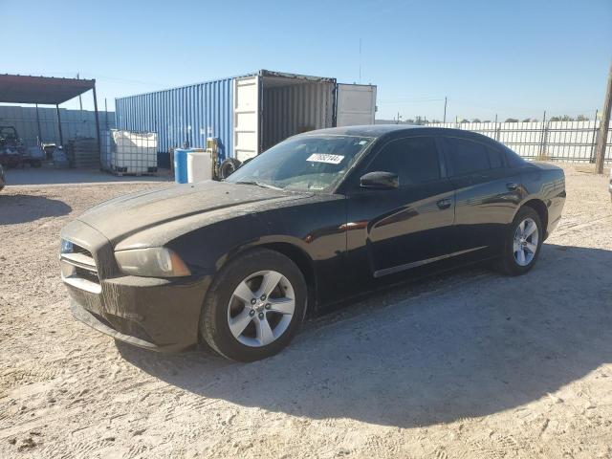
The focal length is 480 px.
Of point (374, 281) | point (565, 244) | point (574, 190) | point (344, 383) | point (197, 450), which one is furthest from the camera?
point (574, 190)

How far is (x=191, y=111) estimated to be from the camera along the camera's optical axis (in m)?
17.5

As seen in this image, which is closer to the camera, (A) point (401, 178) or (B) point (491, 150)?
(A) point (401, 178)

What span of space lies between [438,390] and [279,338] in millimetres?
1074

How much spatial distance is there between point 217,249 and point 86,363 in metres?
1.22

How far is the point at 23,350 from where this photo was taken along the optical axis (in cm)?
335

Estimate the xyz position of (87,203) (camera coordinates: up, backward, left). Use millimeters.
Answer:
(582, -10609, 4839)

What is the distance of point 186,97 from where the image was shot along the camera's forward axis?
17.8 meters

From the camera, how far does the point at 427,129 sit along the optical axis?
14.9 feet

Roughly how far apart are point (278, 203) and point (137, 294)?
1.15 meters

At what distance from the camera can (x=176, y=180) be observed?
15.2 meters

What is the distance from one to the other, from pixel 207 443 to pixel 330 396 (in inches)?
30.5

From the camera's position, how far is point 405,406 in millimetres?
2752

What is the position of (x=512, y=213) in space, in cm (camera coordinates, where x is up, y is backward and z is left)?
(16, -493, -212)

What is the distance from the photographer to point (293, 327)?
3.33 meters

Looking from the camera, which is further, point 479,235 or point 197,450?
point 479,235

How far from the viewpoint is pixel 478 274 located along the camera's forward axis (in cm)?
515

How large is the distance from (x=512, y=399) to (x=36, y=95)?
29384 millimetres

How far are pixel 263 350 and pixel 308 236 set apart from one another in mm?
827

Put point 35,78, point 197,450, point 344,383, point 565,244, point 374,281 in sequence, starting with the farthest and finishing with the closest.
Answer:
point 35,78
point 565,244
point 374,281
point 344,383
point 197,450

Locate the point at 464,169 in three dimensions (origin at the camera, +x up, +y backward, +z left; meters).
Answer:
(0.57, -4.60, -1.52)

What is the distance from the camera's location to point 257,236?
3080 mm

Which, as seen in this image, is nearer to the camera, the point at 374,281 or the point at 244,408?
the point at 244,408
